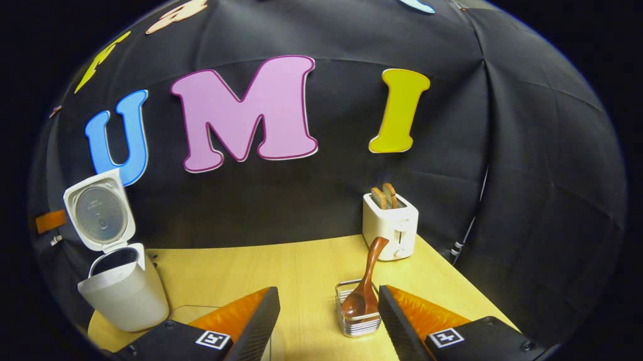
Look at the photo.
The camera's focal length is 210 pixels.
[request] From this vantage point, how far off is the wooden spoon at pixel (364, 281)?
[reply] ~314 mm
[request] Which is nearer in depth, the chopstick holder at pixel (357, 319) or the tabletop at pixel (271, 267)?
[reply] the chopstick holder
[request] Give me the depth of the spot at pixel (325, 123).
[reply] ~504 mm
[request] Give the 3D distance separating the tabletop at pixel (271, 267) and the wooden spoon at pixel (364, 281).
[reply] ~319 mm
